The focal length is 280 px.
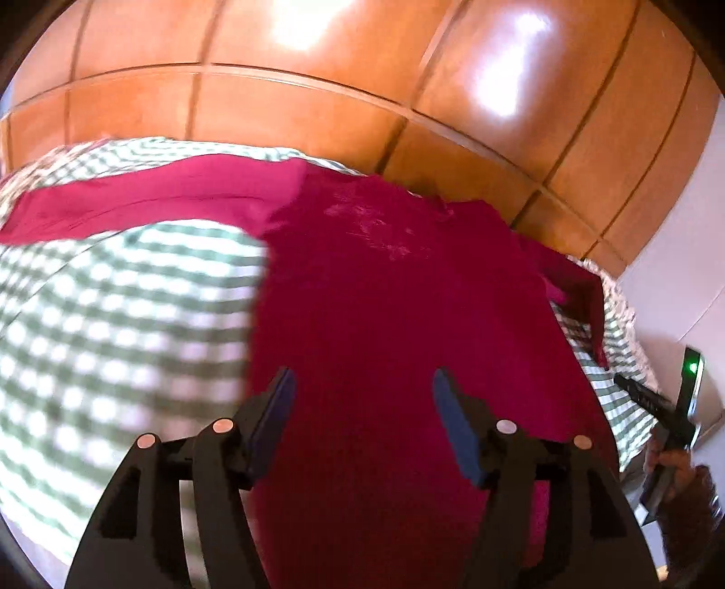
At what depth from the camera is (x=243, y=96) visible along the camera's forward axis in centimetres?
35.1

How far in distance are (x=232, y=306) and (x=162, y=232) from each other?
0.114 metres

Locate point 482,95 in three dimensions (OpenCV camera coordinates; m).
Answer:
(0.215, -0.358, 0.378)

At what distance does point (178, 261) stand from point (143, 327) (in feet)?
0.230

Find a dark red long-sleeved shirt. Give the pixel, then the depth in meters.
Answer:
[399, 308], 0.234 meters

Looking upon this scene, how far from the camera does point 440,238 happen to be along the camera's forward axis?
1.069 ft

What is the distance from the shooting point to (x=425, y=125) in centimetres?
42.6

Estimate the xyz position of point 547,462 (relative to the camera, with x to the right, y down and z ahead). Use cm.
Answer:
(5.6, 5.0, 5.9)

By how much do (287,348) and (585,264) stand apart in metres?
0.948

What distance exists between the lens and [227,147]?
38.1 cm

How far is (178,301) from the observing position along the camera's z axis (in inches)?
7.02

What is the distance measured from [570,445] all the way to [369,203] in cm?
30.5

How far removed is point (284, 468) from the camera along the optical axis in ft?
0.415

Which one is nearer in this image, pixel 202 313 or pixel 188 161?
pixel 202 313

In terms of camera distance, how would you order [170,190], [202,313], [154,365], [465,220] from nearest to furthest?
1. [154,365]
2. [202,313]
3. [170,190]
4. [465,220]

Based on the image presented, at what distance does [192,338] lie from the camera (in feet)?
0.537

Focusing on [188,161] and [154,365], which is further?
[188,161]

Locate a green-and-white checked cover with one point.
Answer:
[113,326]

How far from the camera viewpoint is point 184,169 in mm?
248

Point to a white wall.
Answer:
(680, 271)
